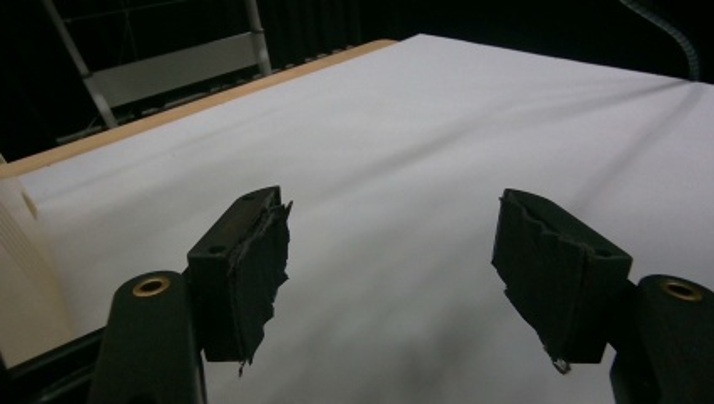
Q1. Farther one, pixel 605,255 or pixel 618,137?
A1. Pixel 618,137 is further away.

Q2. is pixel 398,217 closer than 39 centimetres to the camera
Answer yes or no.
A2. Yes.

Q3. Depth order question: does pixel 671,145 come after pixel 403,298 going away from the camera? Answer yes or no.
A3. Yes.

Q4. Pick the nearer of pixel 261,51 and pixel 378,288.
A4. Pixel 378,288 is in front.

Q5. Now find how far pixel 403,298 is from pixel 618,137. Roughly is fine.
A5. About 28 centimetres.

Q6. Say how far pixel 261,51 is from pixel 671,145. Roughly is fine.
A6. It's about 180 centimetres.

Q7. From pixel 605,255, how far is pixel 378,288? Roughly is fine.
A7. It's about 16 centimetres.

